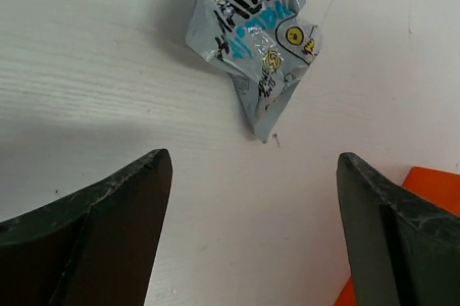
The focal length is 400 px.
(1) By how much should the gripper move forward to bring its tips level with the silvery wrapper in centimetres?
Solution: 8.5 centimeters from the fingertips.
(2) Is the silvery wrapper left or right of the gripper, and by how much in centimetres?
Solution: I'd say 0.5 centimeters to the left.
